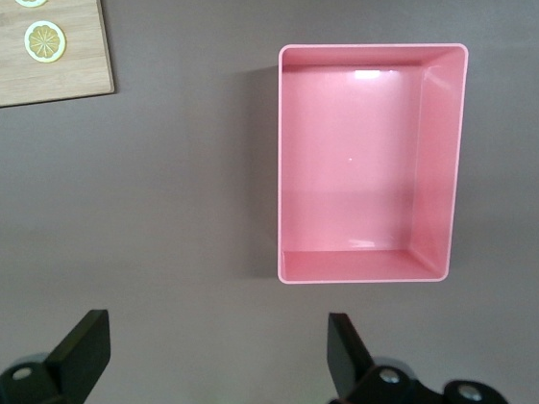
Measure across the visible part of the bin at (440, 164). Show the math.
Physical span: about 25.3 cm
Edges: (278, 164), (457, 164)
Span in pixels = 457 - 278 = 179 px
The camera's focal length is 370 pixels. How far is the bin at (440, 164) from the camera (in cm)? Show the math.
Depth = focal length * physical span / span in pixels = 370 * 25.3 / 179 = 52.3 cm
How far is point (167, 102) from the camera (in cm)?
57.7
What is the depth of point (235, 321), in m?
0.64
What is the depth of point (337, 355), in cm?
13.1
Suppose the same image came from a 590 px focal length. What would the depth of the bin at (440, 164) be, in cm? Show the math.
Depth = focal length * physical span / span in pixels = 590 * 25.3 / 179 = 83.4 cm
